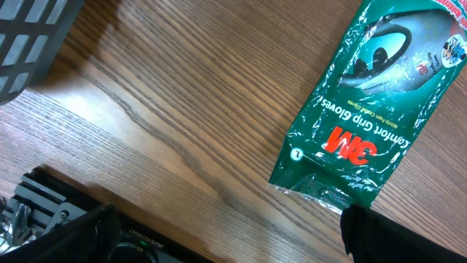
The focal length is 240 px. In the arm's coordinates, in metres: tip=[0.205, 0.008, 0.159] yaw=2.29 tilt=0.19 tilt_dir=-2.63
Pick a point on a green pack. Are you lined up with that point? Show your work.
Green pack: at (398, 61)
Where the gripper would land: (227, 120)
Gap right in the image ≈ 0.171 m
Gap up in the image ≈ 0.066 m
Image right, in the arm's axes = (cos(yaw), sin(yaw)) = (cos(2.29), sin(2.29)) = (-0.659, 0.752)
Image up, in the arm's axes = (-sin(yaw), cos(yaw)) = (-0.752, -0.659)
Move = gap right × image right + gap up × image up = 0.171 × (-0.659, 0.752) + 0.066 × (-0.752, -0.659) = (-0.162, 0.085) m
New position = tip + move = (0.205, 0.008) + (-0.162, 0.085) = (0.043, 0.093) m
Distance to move = √((-0.162)² + 0.085²) = 0.183 m
Lined up (within 0.02 m)? 0.183 ≥ 0.02, so no
